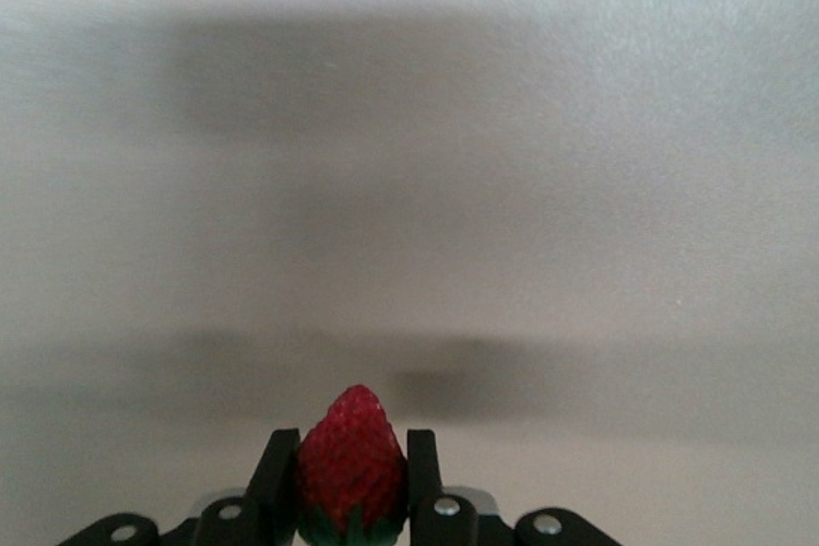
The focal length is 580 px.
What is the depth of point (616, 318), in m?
0.174
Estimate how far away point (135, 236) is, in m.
0.182
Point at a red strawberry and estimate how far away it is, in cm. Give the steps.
Location: (349, 471)
Edge pixels: (296, 473), (407, 473)
Span in the image = 407 − 296 = 111 px
True span ≈ 2.7 cm
Distance from the camera = focal length × true span ÷ span in the image = 580 × 2.7 ÷ 111 = 14.1 cm
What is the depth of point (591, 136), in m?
0.156
